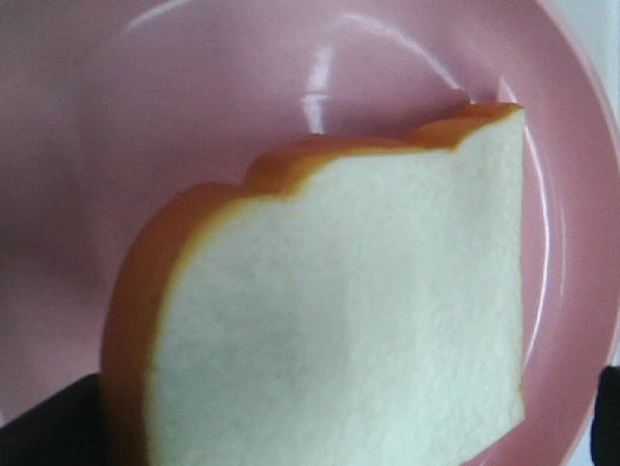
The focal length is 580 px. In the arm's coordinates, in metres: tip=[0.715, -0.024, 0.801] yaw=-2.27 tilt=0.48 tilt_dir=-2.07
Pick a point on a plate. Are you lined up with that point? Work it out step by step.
Plate: pixel (121, 103)
Where the gripper would land: (264, 317)
Gap right in the image ~ -0.035 m
Gap up in the image ~ 0.060 m
Image right, in the arm's axes = (cos(yaw), sin(yaw)) = (cos(-2.27), sin(-2.27)) = (-0.644, -0.765)
Image up, in the arm's axes = (-sin(yaw), cos(yaw)) = (0.765, -0.644)
Move = gap right * image right + gap up * image up = -0.035 * (-0.644, -0.765) + 0.060 * (0.765, -0.644) = (0.068, -0.012) m
Goal = tip + move = (0.715, -0.024) + (0.068, -0.012) = (0.783, -0.036) m
Distance to move = sqrt(0.068**2 + (-0.012)**2) = 0.069 m
Lined up (within 0.02 m)? 0.069 >= 0.02, so no
